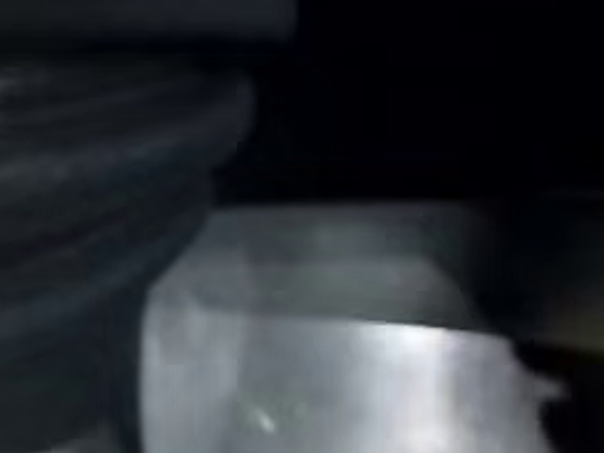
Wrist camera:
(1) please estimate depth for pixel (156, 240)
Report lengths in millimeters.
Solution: Depth: 72 millimeters.
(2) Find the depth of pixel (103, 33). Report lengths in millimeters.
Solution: Pixel (103, 33) sits about 76 millimeters away.
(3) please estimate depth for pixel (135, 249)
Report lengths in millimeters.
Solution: Estimated at 71 millimeters.
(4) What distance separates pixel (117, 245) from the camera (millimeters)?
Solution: About 70 millimeters from the camera.
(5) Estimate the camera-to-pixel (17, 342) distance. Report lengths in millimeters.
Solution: The camera is 69 millimeters from pixel (17, 342).
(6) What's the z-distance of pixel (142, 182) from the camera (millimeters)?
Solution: Estimated at 73 millimeters.
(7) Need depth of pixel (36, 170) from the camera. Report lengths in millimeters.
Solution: 71 millimeters or so.
